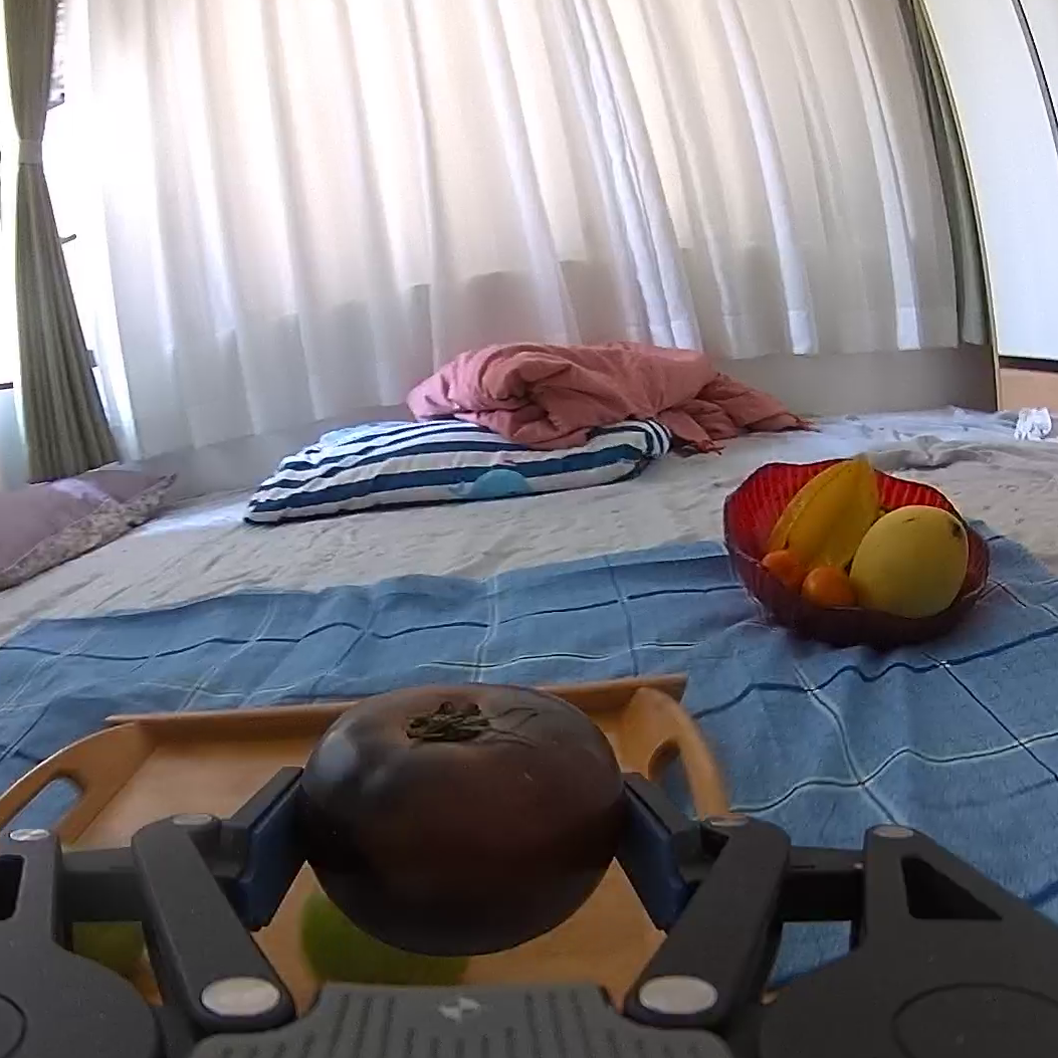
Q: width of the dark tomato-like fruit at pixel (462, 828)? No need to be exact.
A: 5 centimeters
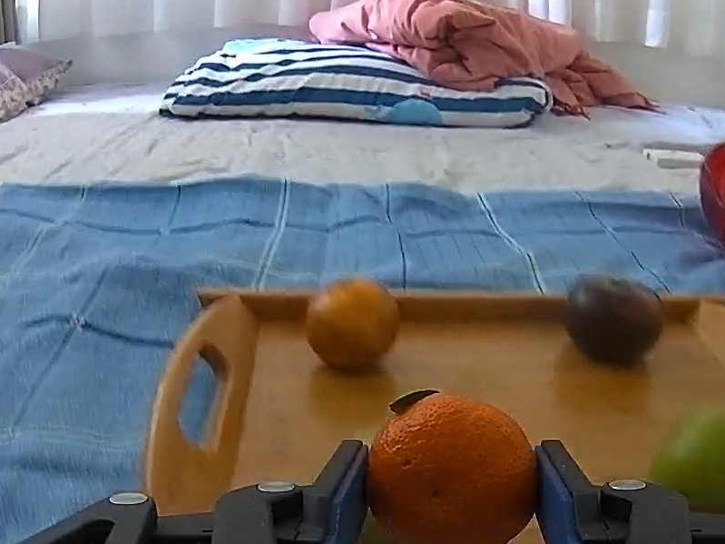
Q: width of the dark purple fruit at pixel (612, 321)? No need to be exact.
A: 6 centimeters
